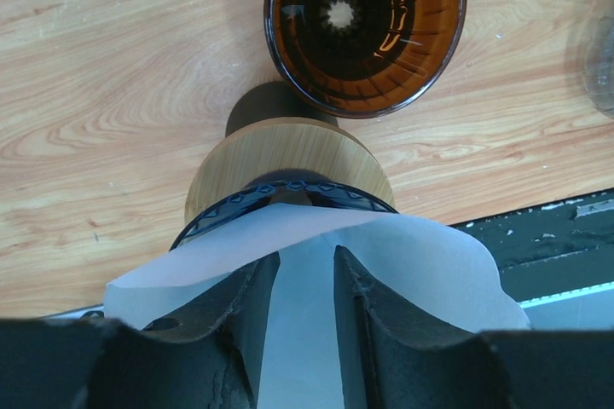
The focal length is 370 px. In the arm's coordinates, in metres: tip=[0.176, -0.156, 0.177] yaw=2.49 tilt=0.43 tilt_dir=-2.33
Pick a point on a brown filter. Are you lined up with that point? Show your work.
Brown filter: at (362, 51)
Going straight down, the gripper lands at: (291, 135)
Gap right in the image ~ 0.047 m
Gap up in the image ~ 0.067 m
Image right, in the arm's axes = (cos(yaw), sin(yaw)) = (cos(2.49), sin(2.49)) = (-0.795, 0.606)
Image up, in the arm's axes = (-sin(yaw), cos(yaw)) = (-0.606, -0.795)
Move = gap right * image right + gap up * image up = 0.047 * (-0.795, 0.606) + 0.067 * (-0.606, -0.795) = (-0.078, -0.025) m
Goal = tip + move = (0.176, -0.156) + (-0.078, -0.025) = (0.098, -0.181) m
Length of the move = sqrt((-0.078)**2 + (-0.025)**2) = 0.082 m
Lined up (within 0.02 m)? 0.082 >= 0.02, so no
